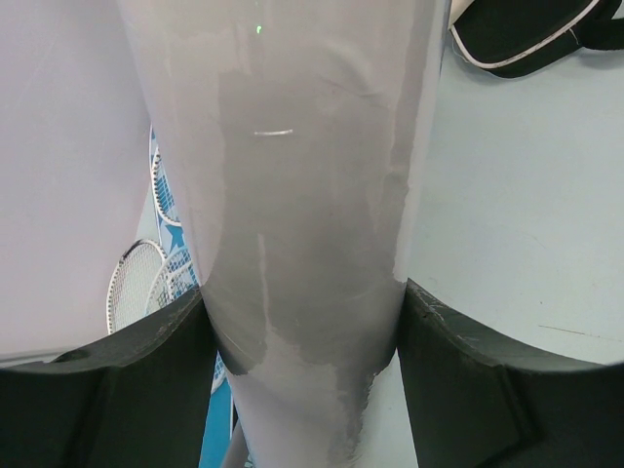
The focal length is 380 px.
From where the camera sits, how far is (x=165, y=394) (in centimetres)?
8.4

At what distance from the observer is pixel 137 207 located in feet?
2.26

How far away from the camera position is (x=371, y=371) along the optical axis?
12.1 cm

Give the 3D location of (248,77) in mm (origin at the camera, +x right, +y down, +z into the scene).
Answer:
(-12, -27, 65)

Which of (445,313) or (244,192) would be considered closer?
(244,192)

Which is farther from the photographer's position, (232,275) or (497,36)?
(497,36)

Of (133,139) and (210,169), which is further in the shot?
(133,139)

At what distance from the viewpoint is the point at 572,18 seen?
24.5 cm

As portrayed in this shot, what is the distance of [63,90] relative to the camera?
54.5 cm

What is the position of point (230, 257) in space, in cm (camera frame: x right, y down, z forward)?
(-2.0, 0.5, 8.9)

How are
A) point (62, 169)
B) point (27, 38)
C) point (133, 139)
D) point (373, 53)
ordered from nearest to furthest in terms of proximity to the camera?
point (373, 53)
point (27, 38)
point (62, 169)
point (133, 139)

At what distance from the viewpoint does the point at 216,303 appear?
0.10 m

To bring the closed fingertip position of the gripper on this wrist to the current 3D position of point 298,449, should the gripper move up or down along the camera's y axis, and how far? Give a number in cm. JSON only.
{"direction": "down", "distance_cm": 5.8}

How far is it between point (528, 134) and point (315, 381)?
0.842 feet

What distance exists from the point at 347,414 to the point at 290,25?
0.380 feet

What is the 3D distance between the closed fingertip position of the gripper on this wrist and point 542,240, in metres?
0.20

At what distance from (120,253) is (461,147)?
2.064ft

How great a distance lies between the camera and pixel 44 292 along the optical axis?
637 mm

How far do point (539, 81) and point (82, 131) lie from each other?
60.6cm

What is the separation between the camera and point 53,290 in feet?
2.12

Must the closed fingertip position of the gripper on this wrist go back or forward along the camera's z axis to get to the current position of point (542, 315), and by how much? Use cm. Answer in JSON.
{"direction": "forward", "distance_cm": 11.3}

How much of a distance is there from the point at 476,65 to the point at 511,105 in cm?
4.7

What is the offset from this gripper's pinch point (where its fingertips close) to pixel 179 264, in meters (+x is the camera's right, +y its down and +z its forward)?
(-0.198, 0.023, 0.411)

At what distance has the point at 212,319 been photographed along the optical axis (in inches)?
4.50

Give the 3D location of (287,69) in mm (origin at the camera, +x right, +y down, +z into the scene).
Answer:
(-5, -28, 64)

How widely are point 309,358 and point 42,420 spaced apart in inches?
2.54

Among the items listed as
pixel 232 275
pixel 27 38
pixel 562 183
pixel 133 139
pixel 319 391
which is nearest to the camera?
pixel 232 275
